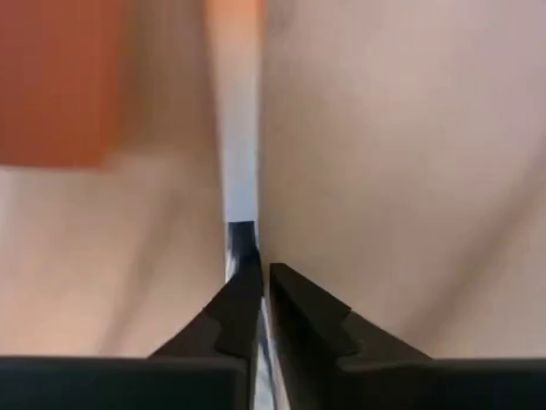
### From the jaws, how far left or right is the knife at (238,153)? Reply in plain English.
0.009 metres left, approximately.

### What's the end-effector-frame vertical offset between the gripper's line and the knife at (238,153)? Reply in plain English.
Just 0.038 metres up.

